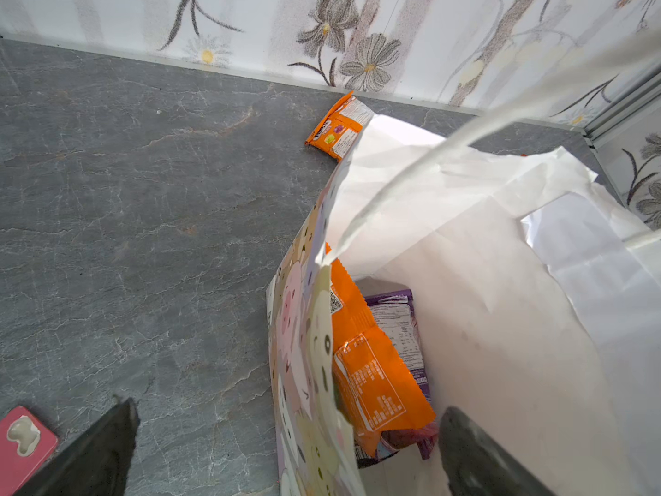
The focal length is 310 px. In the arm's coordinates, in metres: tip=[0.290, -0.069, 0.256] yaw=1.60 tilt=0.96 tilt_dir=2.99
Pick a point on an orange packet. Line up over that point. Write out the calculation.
Orange packet: pixel (334, 135)
Spot straight below the gripper: (224, 414)
Error right in the picture ≈ 0.135 m
Error up in the picture ≈ 0.350 m
Picture right, in the arm's axes = (cos(yaw), sin(yaw)) = (cos(1.60), sin(1.60)) = (-0.029, 1.000)
Picture up, in the arm's axes = (-sin(yaw), cos(yaw)) = (-1.000, -0.029)
Move = error right × picture right + error up × picture up = 0.135 × (-0.029, 1.000) + 0.350 × (-1.000, -0.029) = (-0.354, 0.125) m
Target = tip + move = (0.290, -0.069) + (-0.354, 0.125) = (-0.064, 0.056) m
Length of the move = √((-0.354)² + 0.125²) = 0.375 m
Lined up before the move (within 0.02 m)? 0.375 ≥ 0.02, so no
